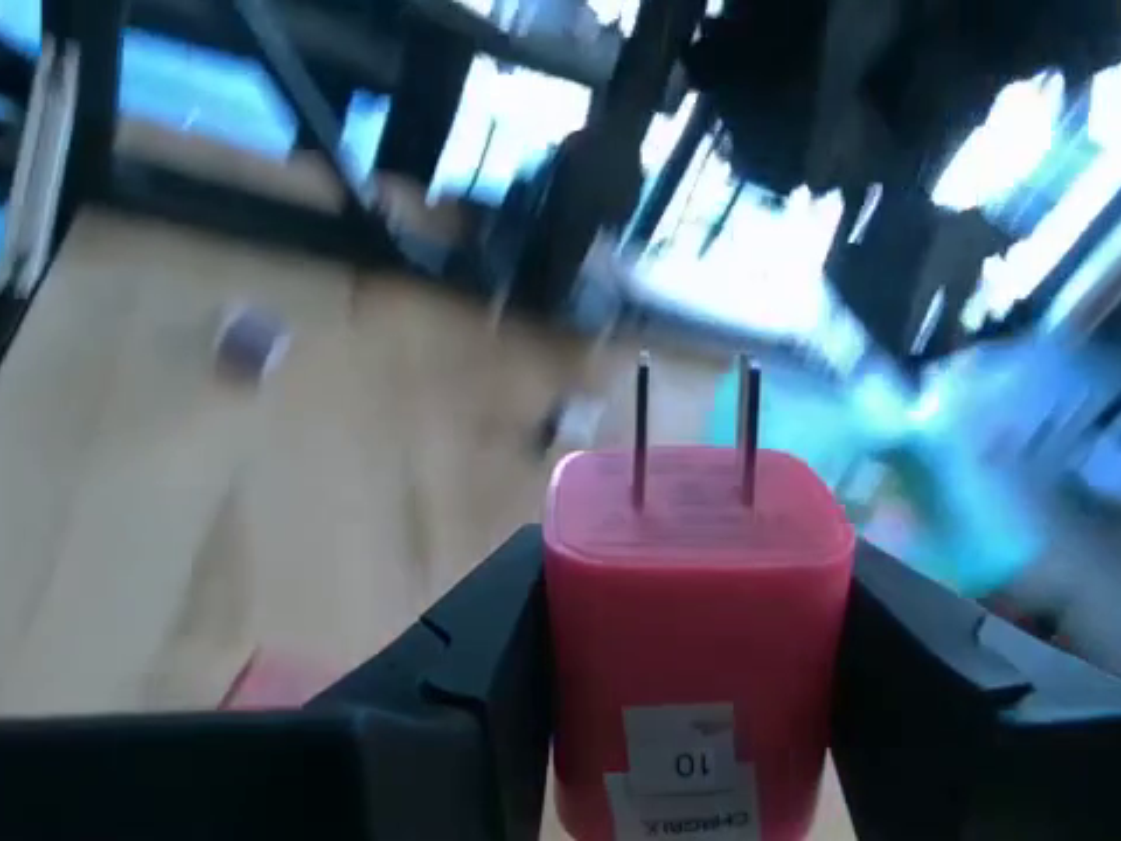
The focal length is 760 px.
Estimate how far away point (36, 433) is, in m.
0.38
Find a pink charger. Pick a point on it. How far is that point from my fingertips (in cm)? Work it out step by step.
Where the fingertips would meet: pixel (690, 550), depth ≈ 10.9 cm
Pink charger: pixel (699, 533), depth ≈ 8.4 cm
Ahead = object depth − fingertip depth = 8.4 − 10.9 = -2.5 cm
Right of the fingertips ≈ -0.1 cm
Down from the fingertips ≈ -0.6 cm
Straight-line distance = √(ahead² + right² + down²) = √((-2.5)² + (-0.1)² + (-0.6)²) = 2.6 cm
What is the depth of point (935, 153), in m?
0.22
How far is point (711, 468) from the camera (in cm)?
9.8
